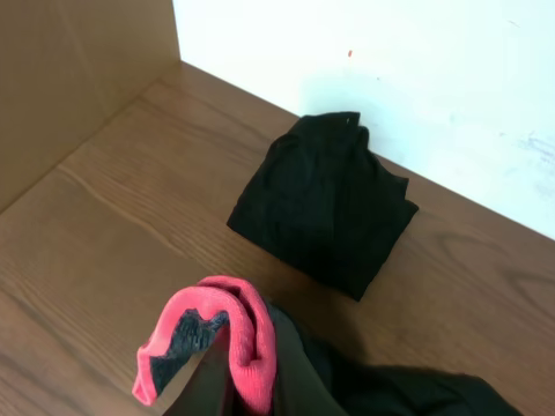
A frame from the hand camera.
Tell me the distance from the viewpoint to the point at 100,229.
(A) 173.9cm
(B) 99.6cm
(C) 57.0cm
(D) 32.7cm
(C) 57.0cm
How far away does the point at 290,249 sit from the point where this was shot?
(A) 54.2cm
(B) 36.0cm
(C) 15.9cm
(D) 23.9cm
(A) 54.2cm
Quick sanity check: the point at 504,252 more than 40cm out from the camera?
(A) No
(B) Yes
(B) Yes
Find which of the point at 76,268 and the point at 283,365 lies farther from the camera.
(A) the point at 76,268
(B) the point at 283,365
(A) the point at 76,268
quick q: the point at 411,75 under 40cm from the cam?
(A) No
(B) Yes
(A) No
depth of the point at 396,312
(A) 162.9cm
(B) 55.1cm
(C) 94.7cm
(D) 32.0cm
(B) 55.1cm
